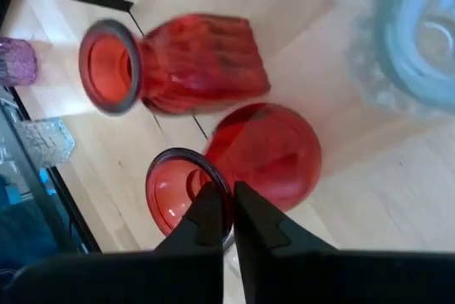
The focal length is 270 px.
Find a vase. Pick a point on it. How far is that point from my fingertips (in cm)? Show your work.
Where the fingertips would meet: pixel (224, 198), depth ≈ 10.9 cm
Vase: pixel (191, 70), depth ≈ 12.6 cm
Ahead = object depth - fingertip depth = 12.6 - 10.9 = 1.7 cm
Right of the fingertips ≈ -1.3 cm
Down from the fingertips ≈ -5.6 cm
Straight-line distance = √(ahead² + right² + down²) = √(1.7² + (-1.3)² + (-5.6)²) = 6.0 cm
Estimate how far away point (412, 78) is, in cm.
14.3
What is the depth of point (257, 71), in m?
0.167
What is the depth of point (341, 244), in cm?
22.3
